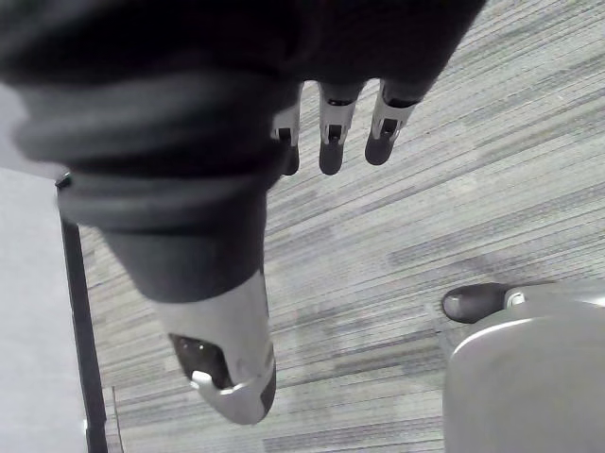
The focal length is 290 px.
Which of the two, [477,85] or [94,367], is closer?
[477,85]

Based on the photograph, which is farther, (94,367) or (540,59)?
(94,367)

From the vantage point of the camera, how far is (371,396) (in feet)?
1.941

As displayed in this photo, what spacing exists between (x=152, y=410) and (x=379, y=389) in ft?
2.135

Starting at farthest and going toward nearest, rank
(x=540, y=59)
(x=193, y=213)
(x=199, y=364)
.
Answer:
(x=540, y=59) > (x=199, y=364) > (x=193, y=213)

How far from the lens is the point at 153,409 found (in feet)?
2.664

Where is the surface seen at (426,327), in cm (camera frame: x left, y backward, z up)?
(-26.4, -56.4, -18.2)

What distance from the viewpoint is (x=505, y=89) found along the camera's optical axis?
1.835 ft

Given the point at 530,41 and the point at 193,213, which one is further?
the point at 530,41

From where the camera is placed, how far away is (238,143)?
4.9 cm

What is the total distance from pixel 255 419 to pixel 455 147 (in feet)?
2.110

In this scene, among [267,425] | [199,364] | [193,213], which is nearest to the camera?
[193,213]

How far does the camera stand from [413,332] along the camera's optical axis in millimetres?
572

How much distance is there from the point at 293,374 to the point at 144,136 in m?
0.706

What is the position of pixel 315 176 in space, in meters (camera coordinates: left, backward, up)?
(-0.052, -0.699, 0.150)

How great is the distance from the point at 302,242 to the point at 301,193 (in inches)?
4.76

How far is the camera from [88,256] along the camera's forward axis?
1.021 m

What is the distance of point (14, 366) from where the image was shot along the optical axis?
2.494ft

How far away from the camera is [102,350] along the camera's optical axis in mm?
932

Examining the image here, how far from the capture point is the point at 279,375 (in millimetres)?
675

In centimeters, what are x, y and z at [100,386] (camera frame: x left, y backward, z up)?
(62.7, -91.9, -48.8)

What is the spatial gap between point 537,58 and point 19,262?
1.415 metres

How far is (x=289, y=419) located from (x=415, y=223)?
52.4 cm
